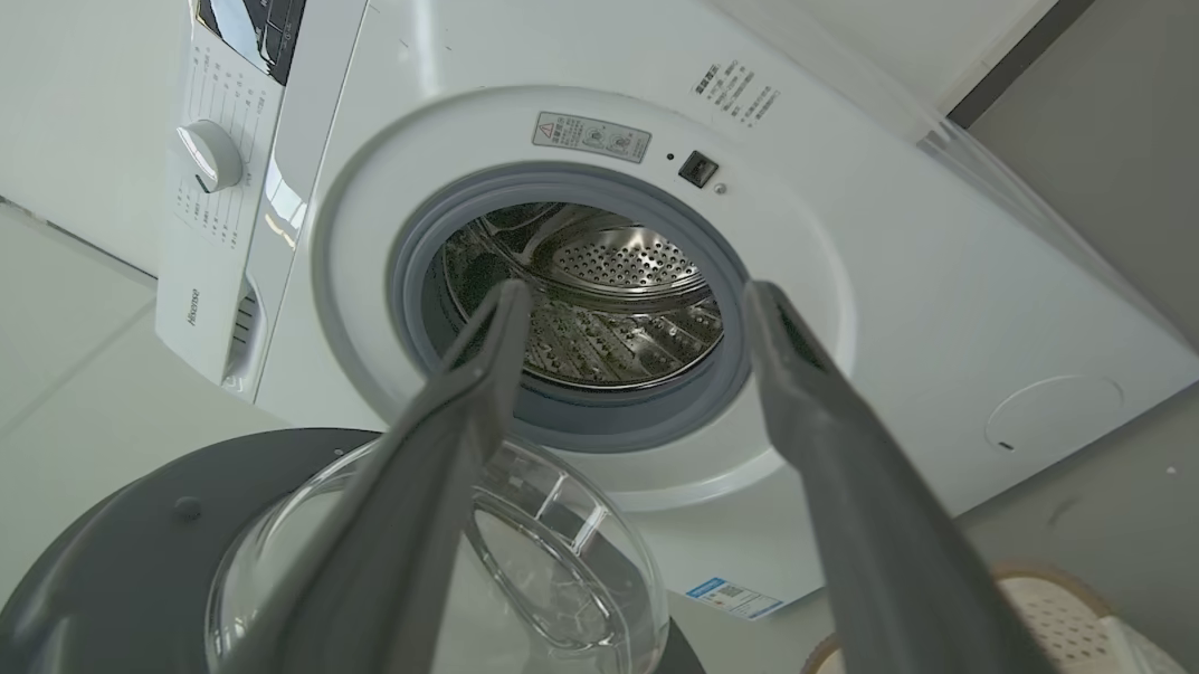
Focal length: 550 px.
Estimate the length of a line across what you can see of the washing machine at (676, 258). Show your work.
Actual size ≈ 83.7 cm
Edge pixels: (187, 44), (1092, 440)
Size in the image = sqrt((1092 - 187)^2 + (440 - 44)^2) = 988 px
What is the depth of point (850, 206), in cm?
38.7
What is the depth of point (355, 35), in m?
0.37
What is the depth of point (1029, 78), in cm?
84.6
